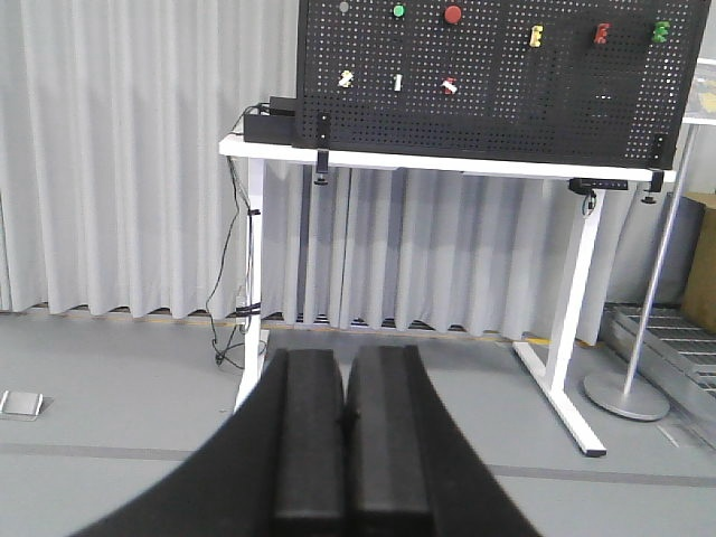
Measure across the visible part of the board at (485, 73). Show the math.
Actual size ≈ 97.8 cm
Endpoints: (297, 62), (690, 85)
Apparent size = √((690 - 297)² + (85 - 62)²) = 394 px
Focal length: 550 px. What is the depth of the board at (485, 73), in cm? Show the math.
Distance = focal length · actual size / apparent size = 550 · 97.8 / 394 = 136.5 cm
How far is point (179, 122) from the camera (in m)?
2.028
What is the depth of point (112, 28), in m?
1.942
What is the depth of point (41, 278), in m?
2.217
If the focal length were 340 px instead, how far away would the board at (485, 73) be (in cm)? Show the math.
Distance = focal length · actual size / apparent size = 340 · 97.8 / 394 = 84.4 cm
